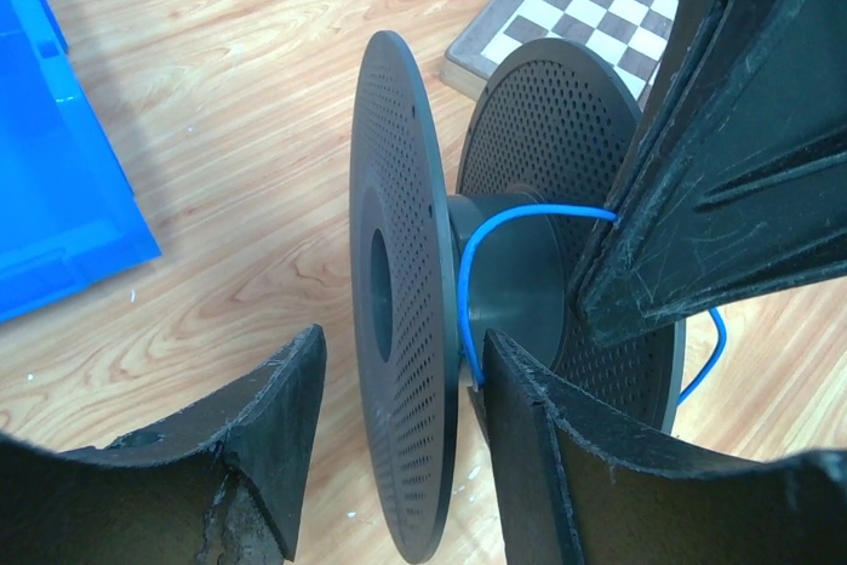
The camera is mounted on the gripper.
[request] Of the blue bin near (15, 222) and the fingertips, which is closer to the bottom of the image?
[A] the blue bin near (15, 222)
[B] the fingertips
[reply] B
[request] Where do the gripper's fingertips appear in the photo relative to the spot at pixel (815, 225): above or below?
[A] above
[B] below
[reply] B
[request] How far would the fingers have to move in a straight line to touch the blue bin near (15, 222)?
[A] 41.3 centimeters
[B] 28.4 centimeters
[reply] B
